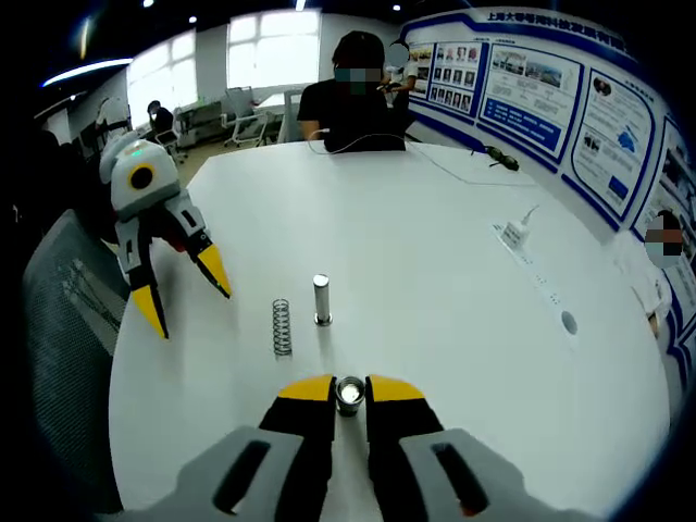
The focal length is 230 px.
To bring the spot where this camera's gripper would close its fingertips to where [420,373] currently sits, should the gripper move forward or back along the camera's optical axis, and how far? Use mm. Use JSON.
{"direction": "forward", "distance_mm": 51}

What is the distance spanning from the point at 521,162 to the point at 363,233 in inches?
89.78

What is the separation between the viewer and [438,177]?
0.464m

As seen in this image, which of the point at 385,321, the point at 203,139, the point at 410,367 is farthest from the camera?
the point at 203,139

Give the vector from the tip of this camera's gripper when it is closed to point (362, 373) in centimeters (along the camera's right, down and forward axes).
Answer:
(0.5, 2.5, 5.0)

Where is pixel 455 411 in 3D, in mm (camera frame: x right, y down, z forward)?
(87, 120, 151)

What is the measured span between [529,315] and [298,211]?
1.154ft

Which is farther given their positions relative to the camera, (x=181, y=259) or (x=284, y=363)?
(x=181, y=259)

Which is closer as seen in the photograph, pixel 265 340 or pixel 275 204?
pixel 265 340

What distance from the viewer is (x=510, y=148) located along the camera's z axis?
164.9 centimetres

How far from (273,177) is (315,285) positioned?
0.334 metres

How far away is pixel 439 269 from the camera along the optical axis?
0.871ft

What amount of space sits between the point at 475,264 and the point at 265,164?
18.32 inches

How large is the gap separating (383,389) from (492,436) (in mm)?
151

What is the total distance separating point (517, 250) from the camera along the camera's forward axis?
0.308 metres

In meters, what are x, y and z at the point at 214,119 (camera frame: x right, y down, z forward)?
(-2.415, -2.637, 2.865)

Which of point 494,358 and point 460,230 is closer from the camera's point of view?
point 494,358

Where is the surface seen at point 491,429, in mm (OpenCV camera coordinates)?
(122, 141, 136)

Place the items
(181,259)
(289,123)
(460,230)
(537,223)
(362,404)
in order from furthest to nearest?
(289,123)
(537,223)
(460,230)
(181,259)
(362,404)

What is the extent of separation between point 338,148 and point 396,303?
45.4 cm

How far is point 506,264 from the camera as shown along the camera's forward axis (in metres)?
0.282

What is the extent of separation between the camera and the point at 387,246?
0.938 feet

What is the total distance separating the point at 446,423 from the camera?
14.4cm

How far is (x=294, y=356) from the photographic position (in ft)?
0.597

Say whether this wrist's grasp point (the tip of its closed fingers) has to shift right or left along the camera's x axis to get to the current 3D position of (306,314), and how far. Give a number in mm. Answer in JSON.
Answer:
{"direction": "left", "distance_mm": 47}

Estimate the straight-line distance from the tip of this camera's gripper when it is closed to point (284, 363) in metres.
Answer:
0.081

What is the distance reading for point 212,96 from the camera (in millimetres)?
2590
